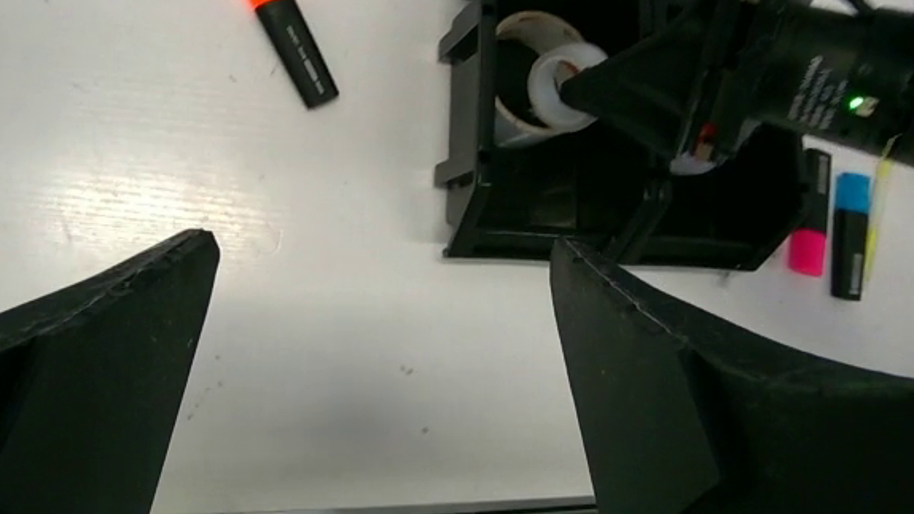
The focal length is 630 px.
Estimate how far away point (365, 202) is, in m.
0.41
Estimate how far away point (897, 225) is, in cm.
53.6
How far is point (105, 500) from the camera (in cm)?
9.9
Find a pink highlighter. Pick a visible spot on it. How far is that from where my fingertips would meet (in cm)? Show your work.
Where the fingertips would meet: pixel (378, 249), depth ≈ 14.9 cm
Pink highlighter: pixel (806, 260), depth ≈ 49.5 cm
Forward = object depth - fingertip depth = 49.5 - 14.9 = 34.6 cm
Right of the fingertips ≈ 32.7 cm
Down from the fingertips ≈ 4.8 cm
Distance = sqrt(forward^2 + right^2 + down^2) = sqrt(34.6^2 + 32.7^2 + 4.8^2) = 47.8 cm
